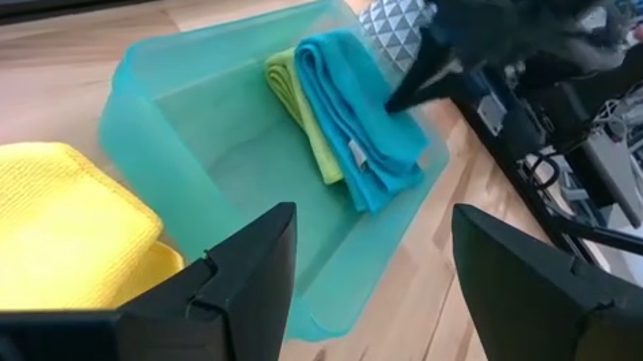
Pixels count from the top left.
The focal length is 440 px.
| L/R of the tray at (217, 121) w.r.t. gripper | left |
| tool tip to the folded teal-blue microfiber towel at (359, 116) | 10 inches |
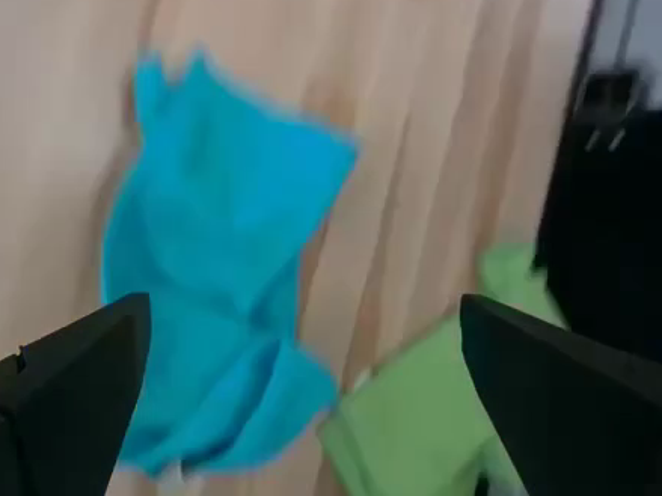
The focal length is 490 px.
| L/R of the teal towel at (220, 276) w.r.t. gripper | left |
